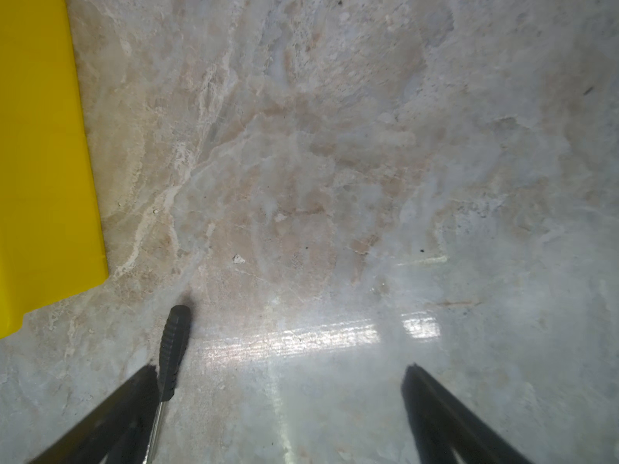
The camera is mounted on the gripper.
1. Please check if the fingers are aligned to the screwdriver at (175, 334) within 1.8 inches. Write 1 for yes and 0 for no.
0
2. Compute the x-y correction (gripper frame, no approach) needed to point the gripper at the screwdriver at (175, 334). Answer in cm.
left by 7.9 centimeters; down by 6.5 centimeters
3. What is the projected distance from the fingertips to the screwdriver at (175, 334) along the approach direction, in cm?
roughly 8.1 centimeters
